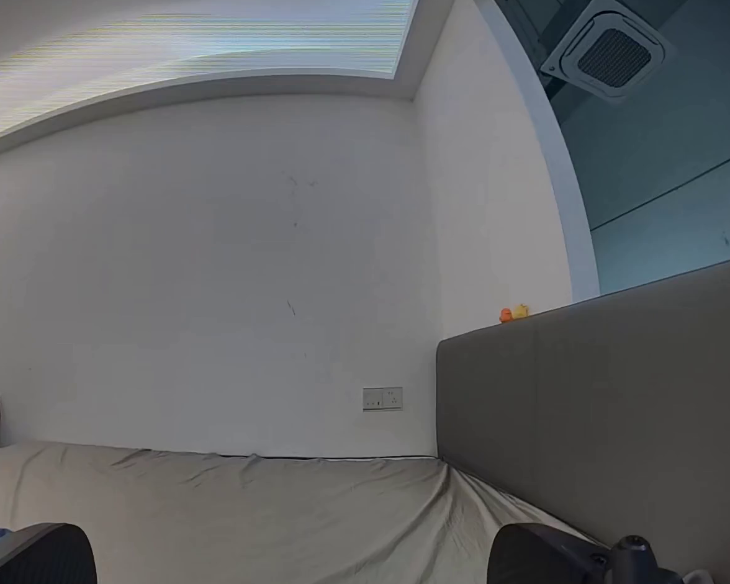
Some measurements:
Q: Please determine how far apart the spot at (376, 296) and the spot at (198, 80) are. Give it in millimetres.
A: I get 1463 mm.
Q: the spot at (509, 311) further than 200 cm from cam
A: no
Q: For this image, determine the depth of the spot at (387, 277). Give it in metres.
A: 1.612 m or so.
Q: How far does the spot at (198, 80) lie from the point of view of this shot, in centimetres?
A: Roughly 154.7 cm.
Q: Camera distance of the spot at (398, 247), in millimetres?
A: Its depth is about 1659 mm.
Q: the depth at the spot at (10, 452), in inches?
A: Somewhere near 32.5 in.
